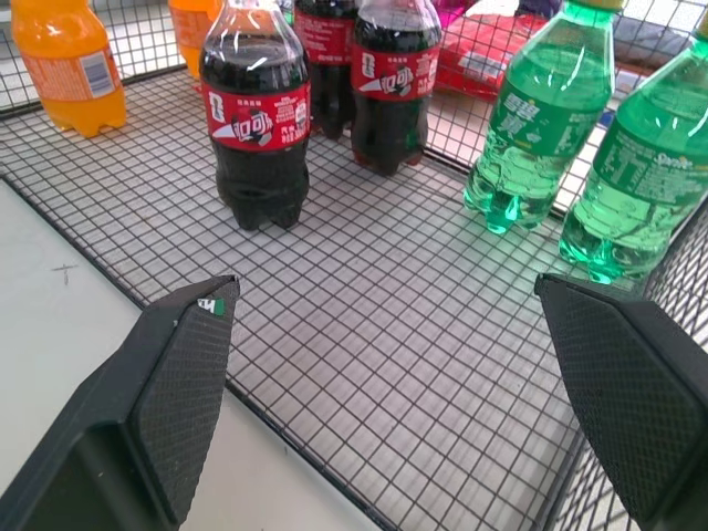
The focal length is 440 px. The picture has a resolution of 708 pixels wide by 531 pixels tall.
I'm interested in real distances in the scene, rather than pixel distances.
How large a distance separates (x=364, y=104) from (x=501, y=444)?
23.7cm

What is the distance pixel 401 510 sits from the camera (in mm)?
184

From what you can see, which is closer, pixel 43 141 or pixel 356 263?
pixel 356 263

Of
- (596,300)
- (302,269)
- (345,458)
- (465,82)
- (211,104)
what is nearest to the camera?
(596,300)

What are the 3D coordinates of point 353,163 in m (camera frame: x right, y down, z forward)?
(0.003, -0.087, 0.372)

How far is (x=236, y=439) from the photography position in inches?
7.88

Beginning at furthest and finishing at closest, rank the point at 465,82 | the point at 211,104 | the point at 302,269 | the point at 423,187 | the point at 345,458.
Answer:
the point at 465,82, the point at 423,187, the point at 302,269, the point at 211,104, the point at 345,458

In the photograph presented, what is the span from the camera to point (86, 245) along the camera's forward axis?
0.279m

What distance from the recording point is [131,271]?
26.6cm

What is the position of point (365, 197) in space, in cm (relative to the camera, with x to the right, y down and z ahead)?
(1.3, -5.3, 34.2)

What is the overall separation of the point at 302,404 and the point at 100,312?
0.419 feet

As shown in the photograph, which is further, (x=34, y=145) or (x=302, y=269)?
(x=34, y=145)

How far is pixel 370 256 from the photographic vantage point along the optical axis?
0.296 m

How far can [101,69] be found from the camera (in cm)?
33.6

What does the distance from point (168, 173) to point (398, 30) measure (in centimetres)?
20.3

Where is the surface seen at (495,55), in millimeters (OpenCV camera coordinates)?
(152, -219, 452)

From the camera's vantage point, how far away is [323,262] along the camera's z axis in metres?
0.287

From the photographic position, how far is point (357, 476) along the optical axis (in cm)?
19.3

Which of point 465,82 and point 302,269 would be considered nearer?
point 302,269

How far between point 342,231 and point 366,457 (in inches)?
6.24

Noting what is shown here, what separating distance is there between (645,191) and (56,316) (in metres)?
0.333

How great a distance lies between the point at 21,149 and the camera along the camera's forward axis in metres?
0.355

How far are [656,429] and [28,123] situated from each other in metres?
0.486
